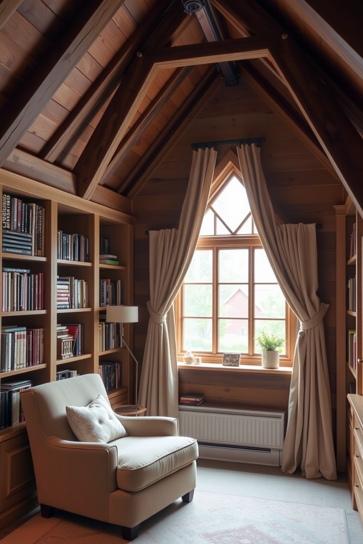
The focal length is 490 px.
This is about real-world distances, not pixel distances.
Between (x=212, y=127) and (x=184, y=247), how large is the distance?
4.00 feet

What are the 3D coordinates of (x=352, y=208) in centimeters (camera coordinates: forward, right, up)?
(399, 139, 52)

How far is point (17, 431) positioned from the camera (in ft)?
11.0

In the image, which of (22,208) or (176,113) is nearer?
(22,208)

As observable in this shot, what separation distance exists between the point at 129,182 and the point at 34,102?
196 centimetres

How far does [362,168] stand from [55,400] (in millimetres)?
2513

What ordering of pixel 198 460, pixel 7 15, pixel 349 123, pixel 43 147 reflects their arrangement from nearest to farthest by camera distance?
1. pixel 7 15
2. pixel 349 123
3. pixel 43 147
4. pixel 198 460

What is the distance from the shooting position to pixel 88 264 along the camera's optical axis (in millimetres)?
4270

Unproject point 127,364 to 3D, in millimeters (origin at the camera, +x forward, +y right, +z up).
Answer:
(4953, -545, -933)

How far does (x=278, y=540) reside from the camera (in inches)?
120

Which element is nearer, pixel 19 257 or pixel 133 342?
pixel 19 257

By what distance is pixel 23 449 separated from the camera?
3.40 m

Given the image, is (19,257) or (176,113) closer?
(19,257)

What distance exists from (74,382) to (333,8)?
291cm

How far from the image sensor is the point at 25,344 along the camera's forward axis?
11.4ft

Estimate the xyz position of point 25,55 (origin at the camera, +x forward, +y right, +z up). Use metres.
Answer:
(2.90, -0.93, 1.28)

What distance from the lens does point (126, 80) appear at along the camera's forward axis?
146 inches

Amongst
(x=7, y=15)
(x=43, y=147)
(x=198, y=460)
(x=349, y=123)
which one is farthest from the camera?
(x=198, y=460)

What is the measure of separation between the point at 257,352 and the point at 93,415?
193 centimetres

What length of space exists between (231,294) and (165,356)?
896 millimetres

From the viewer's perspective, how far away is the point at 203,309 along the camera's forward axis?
5.00 metres

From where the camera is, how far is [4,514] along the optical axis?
322cm

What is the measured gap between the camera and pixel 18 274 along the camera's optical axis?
3439 millimetres
